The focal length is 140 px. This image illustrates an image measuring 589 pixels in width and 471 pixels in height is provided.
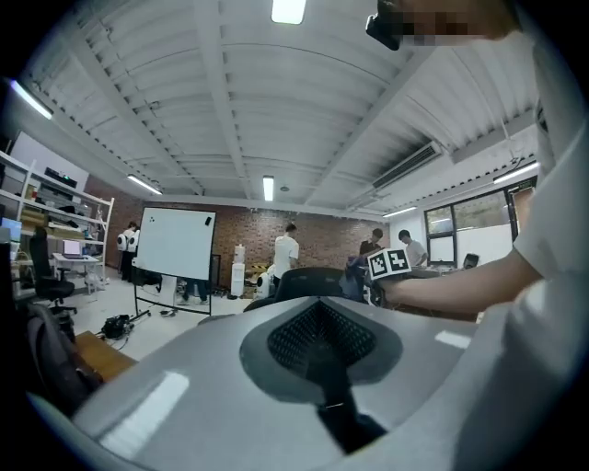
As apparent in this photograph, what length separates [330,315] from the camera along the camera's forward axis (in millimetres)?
91

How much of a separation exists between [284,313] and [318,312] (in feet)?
0.10

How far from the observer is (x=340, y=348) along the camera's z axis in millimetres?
77

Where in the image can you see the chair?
(308, 277)

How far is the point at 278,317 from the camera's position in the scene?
0.08 metres

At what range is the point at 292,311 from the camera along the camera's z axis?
0.09m

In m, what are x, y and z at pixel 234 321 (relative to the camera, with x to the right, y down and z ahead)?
(-0.038, 0.056, 0.071)

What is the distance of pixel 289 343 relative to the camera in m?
0.07

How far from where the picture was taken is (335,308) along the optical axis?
0.292 ft

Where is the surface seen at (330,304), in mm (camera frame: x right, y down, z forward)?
(25, 56, 94)

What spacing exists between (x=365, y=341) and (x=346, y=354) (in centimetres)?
2.3

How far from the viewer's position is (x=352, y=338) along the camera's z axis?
69 mm

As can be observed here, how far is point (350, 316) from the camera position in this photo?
0.248 feet
